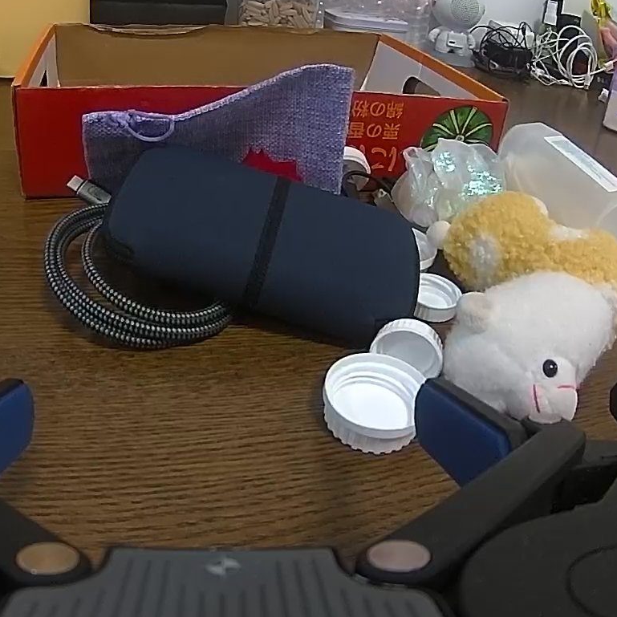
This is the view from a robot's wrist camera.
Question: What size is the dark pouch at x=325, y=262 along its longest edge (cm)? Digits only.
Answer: 14.0

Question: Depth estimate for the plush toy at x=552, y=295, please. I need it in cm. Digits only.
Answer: 21.6

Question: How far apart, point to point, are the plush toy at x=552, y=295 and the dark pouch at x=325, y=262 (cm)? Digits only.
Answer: 9.8

